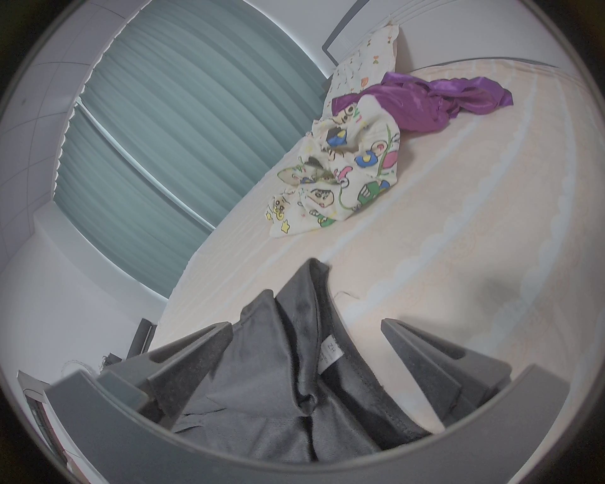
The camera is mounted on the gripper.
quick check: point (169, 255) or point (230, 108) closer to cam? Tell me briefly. Point (230, 108) is closer.
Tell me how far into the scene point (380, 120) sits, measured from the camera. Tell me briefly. 0.151 metres.
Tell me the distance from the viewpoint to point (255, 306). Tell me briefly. Maybe 0.180 metres.
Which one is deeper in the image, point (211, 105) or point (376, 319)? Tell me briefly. Point (211, 105), it's more distant.
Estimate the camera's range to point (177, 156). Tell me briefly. It's 1.139 metres away.
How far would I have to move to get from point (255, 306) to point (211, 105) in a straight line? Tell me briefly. It's about 1.620 metres.
